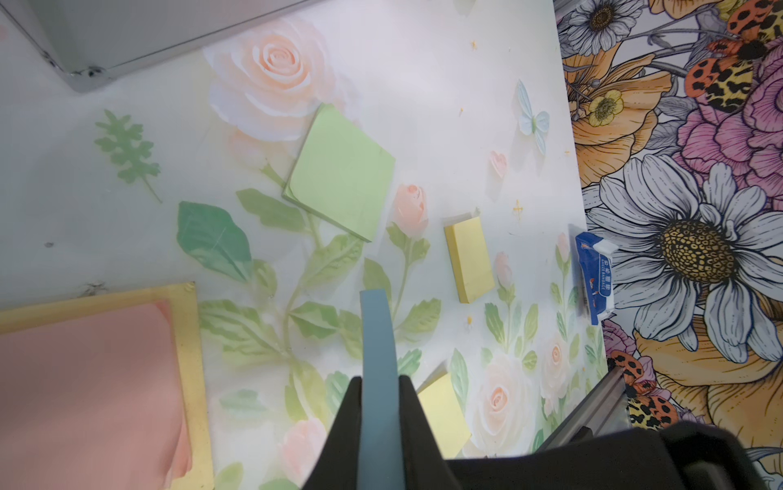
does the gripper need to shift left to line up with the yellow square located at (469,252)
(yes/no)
no
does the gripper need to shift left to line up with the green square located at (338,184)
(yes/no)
yes
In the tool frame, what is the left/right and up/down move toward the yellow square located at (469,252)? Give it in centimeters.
Shift 9.1cm to the right and 5.8cm down.
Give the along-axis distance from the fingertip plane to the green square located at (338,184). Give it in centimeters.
I'd say 14.8cm.
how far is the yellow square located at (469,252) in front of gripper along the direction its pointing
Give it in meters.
The yellow square located at (469,252): 0.191m.
